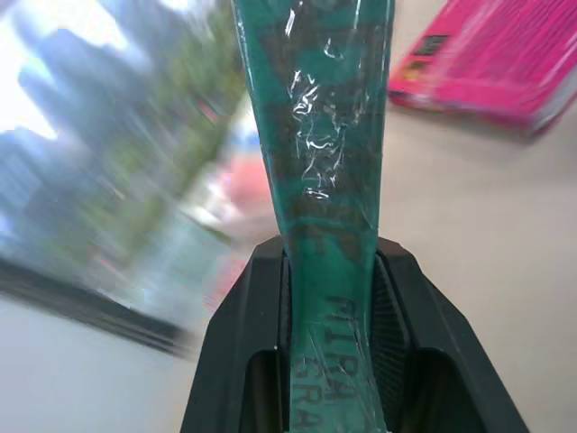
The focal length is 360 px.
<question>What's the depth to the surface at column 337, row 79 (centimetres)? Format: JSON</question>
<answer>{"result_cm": 7.1}</answer>
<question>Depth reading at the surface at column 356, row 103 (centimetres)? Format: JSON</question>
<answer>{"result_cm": 7.1}</answer>
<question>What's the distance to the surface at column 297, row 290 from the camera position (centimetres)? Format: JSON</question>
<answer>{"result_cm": 8.1}</answer>
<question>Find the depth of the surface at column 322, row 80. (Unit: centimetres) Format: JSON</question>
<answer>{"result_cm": 7.1}</answer>
